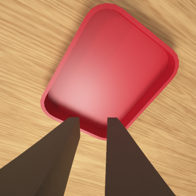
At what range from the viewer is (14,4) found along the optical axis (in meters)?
0.180

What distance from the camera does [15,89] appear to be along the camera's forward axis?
0.759 ft

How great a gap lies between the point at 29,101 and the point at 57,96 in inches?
1.72

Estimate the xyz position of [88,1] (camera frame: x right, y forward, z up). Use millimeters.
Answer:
(-11, 179, 108)

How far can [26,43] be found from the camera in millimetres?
201

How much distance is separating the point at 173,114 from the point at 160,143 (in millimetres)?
69

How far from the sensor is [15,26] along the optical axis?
191 millimetres

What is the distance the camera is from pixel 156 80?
8.81 inches

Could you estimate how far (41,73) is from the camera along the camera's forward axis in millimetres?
220

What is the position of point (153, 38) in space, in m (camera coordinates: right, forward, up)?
(0.063, 0.175, 0.067)

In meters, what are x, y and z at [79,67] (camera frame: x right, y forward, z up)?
(-0.025, 0.214, 0.041)

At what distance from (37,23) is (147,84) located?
0.163 meters

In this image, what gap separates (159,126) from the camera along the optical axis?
274 mm

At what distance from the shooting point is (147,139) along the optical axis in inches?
11.35

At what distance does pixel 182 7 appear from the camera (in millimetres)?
183

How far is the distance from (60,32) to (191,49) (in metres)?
0.172
